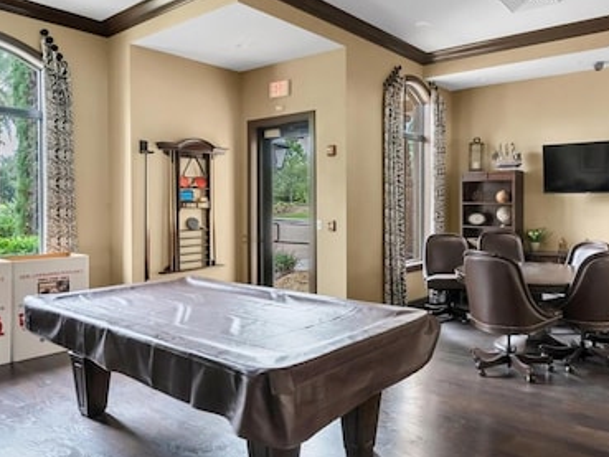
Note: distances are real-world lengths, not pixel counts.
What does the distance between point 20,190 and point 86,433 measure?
2.95 metres

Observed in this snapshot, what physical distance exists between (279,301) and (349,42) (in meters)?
3.23

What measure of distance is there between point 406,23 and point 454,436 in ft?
13.7

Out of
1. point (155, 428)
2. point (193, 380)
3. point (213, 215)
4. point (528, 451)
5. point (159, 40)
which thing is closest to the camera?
point (193, 380)

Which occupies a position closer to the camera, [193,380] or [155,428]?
[193,380]

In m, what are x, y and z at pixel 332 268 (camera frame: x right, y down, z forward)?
(0.32, 0.42, 5.61)

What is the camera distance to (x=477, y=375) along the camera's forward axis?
13.2ft

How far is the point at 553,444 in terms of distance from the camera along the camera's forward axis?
2846 millimetres

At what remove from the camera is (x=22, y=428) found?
337 centimetres

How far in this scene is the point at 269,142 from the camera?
6.36 m

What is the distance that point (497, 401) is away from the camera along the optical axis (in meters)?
3.48

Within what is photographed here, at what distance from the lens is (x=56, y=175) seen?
5274mm

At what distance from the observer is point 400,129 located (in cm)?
612

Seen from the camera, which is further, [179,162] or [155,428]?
[179,162]

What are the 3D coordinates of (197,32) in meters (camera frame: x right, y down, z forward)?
(-0.99, -1.85, 4.94)

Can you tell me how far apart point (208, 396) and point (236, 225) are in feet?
14.9

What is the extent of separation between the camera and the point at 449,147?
723cm

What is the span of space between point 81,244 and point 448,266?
4007mm

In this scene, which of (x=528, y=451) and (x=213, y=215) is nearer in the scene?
(x=528, y=451)

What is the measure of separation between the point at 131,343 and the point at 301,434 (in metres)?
0.98

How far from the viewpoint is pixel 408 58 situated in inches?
248

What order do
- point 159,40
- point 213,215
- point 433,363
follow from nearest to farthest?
point 433,363 < point 159,40 < point 213,215

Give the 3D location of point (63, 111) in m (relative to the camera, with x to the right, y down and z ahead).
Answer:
(-2.34, -1.16, 5.32)
